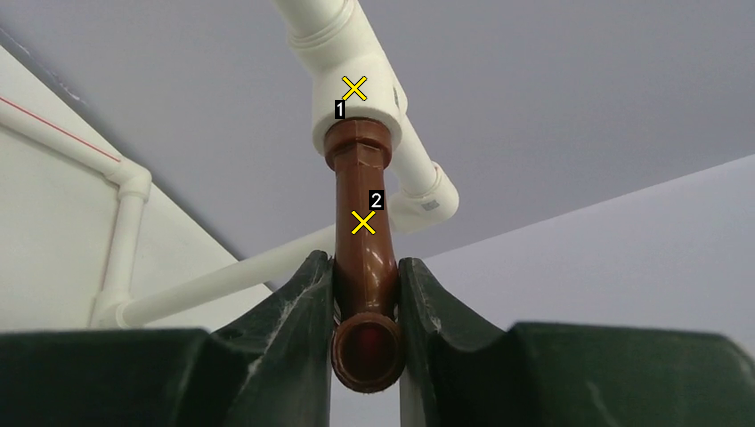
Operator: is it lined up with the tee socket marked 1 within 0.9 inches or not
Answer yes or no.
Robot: No.
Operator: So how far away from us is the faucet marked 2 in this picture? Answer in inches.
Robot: 5.1
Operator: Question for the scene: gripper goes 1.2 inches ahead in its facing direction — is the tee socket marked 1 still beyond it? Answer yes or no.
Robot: Yes.
